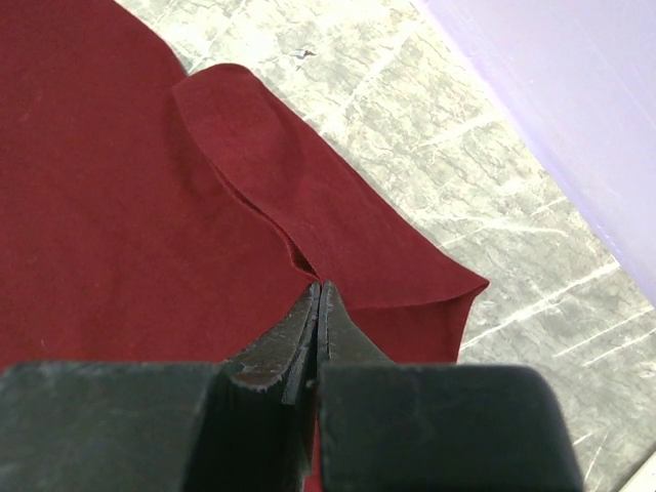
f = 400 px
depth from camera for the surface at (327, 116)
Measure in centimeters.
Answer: Around 28.9 cm.
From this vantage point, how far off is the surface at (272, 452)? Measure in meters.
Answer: Around 0.058 m.
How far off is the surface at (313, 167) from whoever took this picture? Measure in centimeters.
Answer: Around 27.5 cm.
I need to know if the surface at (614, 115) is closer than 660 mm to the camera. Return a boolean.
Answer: True
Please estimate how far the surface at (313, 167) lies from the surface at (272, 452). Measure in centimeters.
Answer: Around 23.2 cm.
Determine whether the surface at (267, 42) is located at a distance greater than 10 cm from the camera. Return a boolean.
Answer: True
